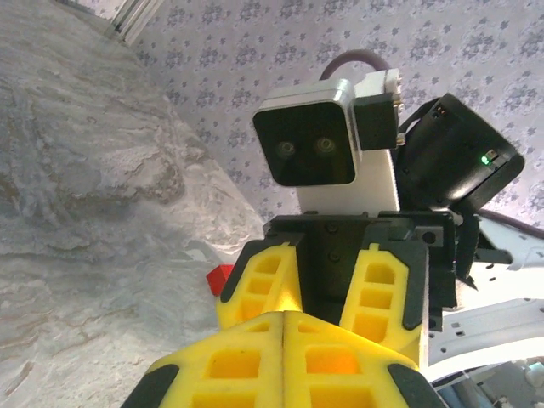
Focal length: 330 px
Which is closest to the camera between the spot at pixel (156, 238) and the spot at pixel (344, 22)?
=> spot at pixel (156, 238)
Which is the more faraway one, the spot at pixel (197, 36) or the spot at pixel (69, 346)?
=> spot at pixel (197, 36)
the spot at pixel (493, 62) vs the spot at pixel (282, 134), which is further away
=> spot at pixel (493, 62)
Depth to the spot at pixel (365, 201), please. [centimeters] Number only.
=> 17.0
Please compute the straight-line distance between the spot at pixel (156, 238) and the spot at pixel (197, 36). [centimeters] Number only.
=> 51.2
